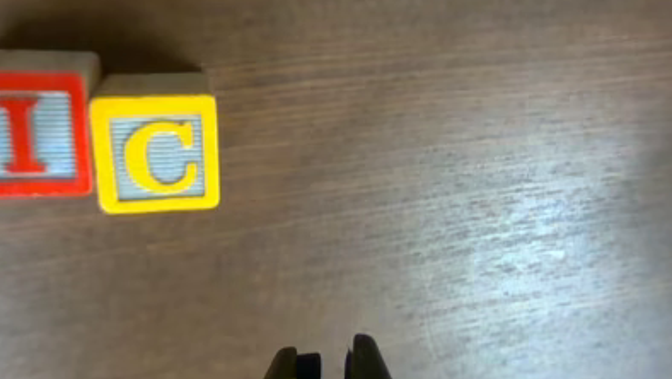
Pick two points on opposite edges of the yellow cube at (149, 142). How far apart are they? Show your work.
Real size ≈ 3.0 cm
Edge pixels: (92, 146), (218, 139)
Size in pixels = √((218 - 92)² + (146 - 139)²) = 126 px
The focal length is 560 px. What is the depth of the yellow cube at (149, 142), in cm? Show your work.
Depth = focal length · real size / size in pixels = 560 · 3.0 / 126 = 13.3 cm
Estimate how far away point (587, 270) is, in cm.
22.0
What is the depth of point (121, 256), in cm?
17.7
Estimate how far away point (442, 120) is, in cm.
18.3
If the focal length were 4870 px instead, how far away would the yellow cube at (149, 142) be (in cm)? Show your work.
Depth = focal length · real size / size in pixels = 4870 · 3.0 / 126 = 116.0 cm
